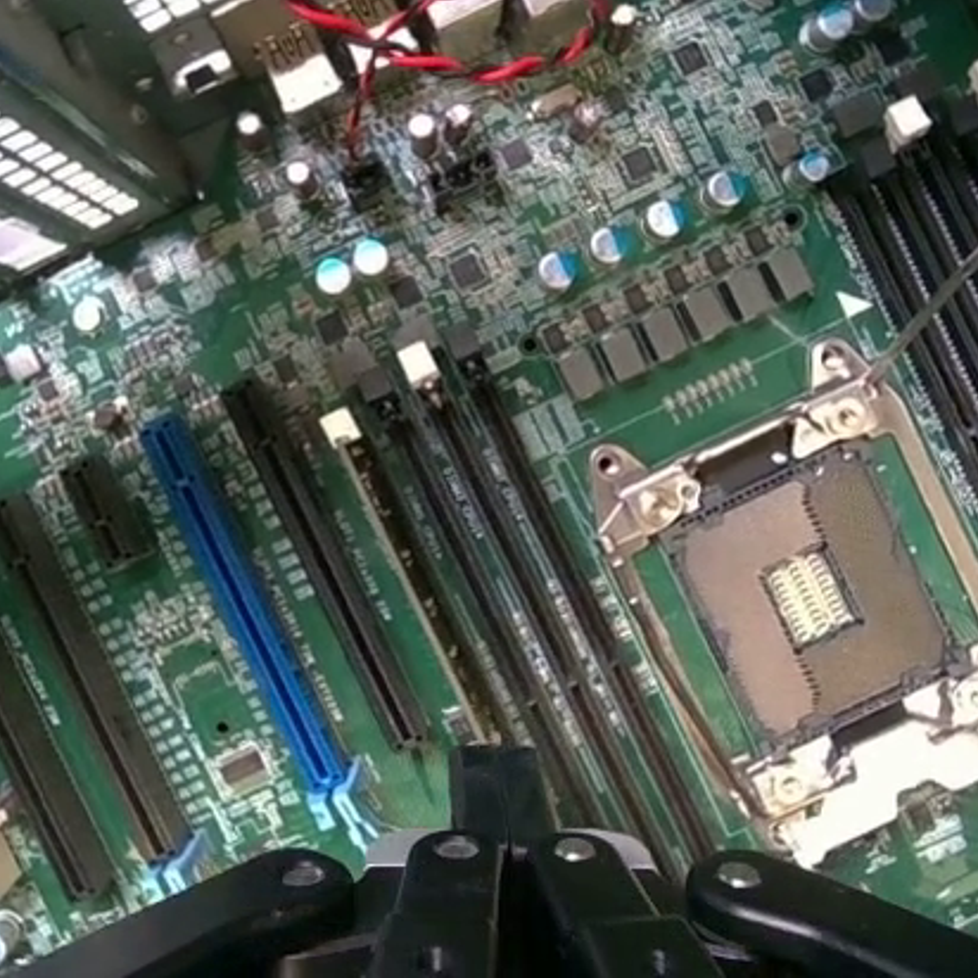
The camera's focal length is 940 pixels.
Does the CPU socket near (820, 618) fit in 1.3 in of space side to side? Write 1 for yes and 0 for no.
0
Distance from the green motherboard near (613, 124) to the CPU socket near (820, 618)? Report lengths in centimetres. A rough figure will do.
That's roughly 12 cm.
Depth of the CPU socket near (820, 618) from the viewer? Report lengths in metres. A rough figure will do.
It's roughly 0.21 m from the lens.
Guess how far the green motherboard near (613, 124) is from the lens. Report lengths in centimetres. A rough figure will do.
Roughly 21 cm.
